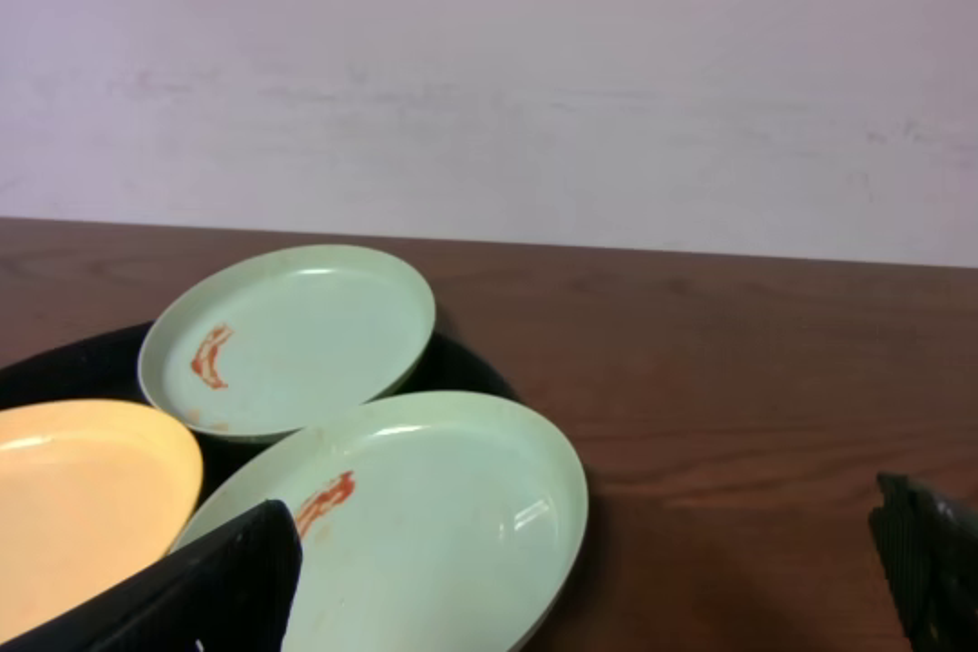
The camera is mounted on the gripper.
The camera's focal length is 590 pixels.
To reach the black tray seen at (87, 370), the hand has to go left.
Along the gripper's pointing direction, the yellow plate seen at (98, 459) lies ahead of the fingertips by nineteen centimetres.
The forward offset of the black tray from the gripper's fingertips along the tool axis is twenty-six centimetres.
